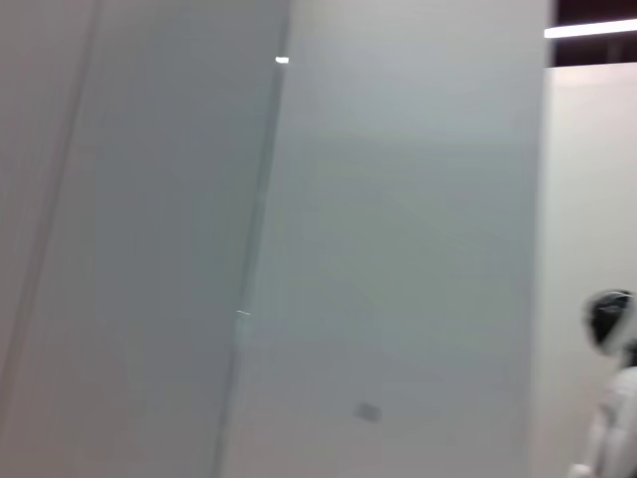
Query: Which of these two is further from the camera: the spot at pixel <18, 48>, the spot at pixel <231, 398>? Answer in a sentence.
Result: That's the spot at pixel <231, 398>.
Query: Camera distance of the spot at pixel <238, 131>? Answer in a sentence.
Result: The spot at pixel <238, 131> sits about 0.851 m away.
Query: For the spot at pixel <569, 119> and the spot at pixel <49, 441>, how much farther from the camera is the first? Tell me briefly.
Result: Approximately 2.254 m.
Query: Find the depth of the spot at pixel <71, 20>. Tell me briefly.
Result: Close to 0.535 m.
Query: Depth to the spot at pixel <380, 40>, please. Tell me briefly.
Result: 0.950 m, roughly.
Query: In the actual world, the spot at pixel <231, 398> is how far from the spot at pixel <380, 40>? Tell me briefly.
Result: Around 0.585 m.
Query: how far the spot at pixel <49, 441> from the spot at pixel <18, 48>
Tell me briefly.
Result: Roughly 0.329 m.
